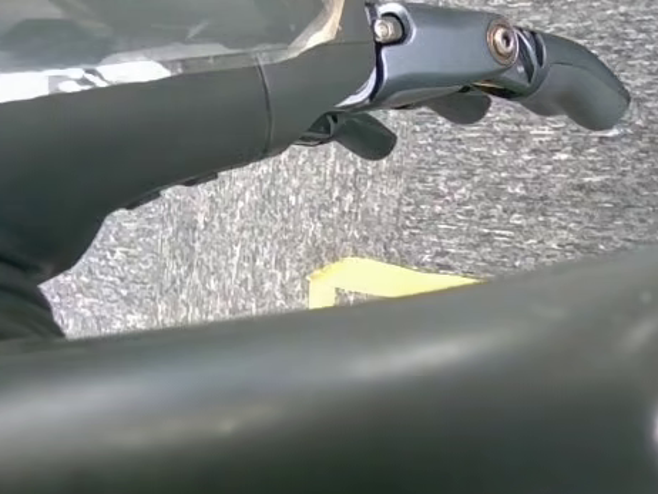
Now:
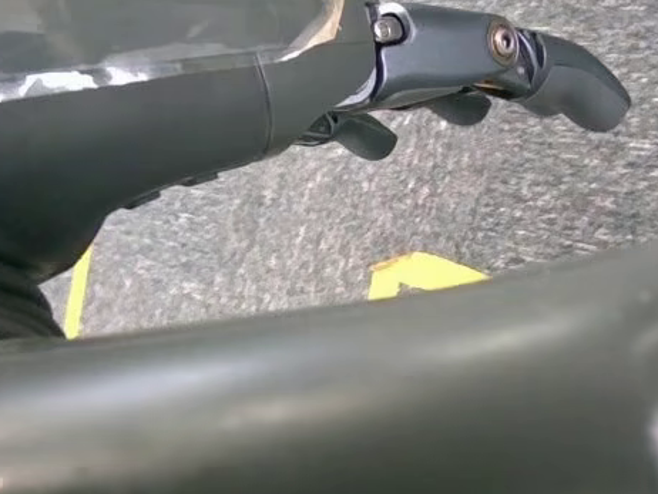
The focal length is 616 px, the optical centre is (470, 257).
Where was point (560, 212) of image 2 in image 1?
[476, 203]
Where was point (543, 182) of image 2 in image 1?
[457, 177]
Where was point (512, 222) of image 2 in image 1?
[433, 218]
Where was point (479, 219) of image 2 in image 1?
[402, 219]
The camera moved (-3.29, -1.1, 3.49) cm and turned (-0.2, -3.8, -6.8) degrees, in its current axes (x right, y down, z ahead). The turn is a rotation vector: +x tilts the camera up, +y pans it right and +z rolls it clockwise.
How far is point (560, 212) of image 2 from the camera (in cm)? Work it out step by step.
In image 1: (476, 203)
Lens distortion: small
With the camera's turn undone = (476, 203) rotated by (0.2, 3.8, 6.8) degrees = (523, 204)
Shift in x = 523 - 560 = -37 px
Pixels from centre = 523 - 470 = 53 px
Depth = (focal length · move right - pixels from centre · move ahead) / shift = (616 · (-3.29) - 53 · 3.49) / (-37) = (-2026.64 - 184.97) / (-37) = -2211.61 / (-37) = 59.8 cm
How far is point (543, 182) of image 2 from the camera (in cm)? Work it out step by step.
In image 1: (457, 177)
Lens distortion: small
With the camera's turn undone = (457, 177) rotated by (0.2, 3.8, 6.8) degrees = (507, 176)
Shift in x = 507 - 543 = -36 px
Pixels from centre = 507 - 470 = 37 px
Depth = (focal length · move right - pixels from centre · move ahead) / shift = (616 · (-3.29) - 37 · 3.49) / (-36) = (-2026.64 - 129.13) / (-36) = -2155.77 / (-36) = 59.9 cm
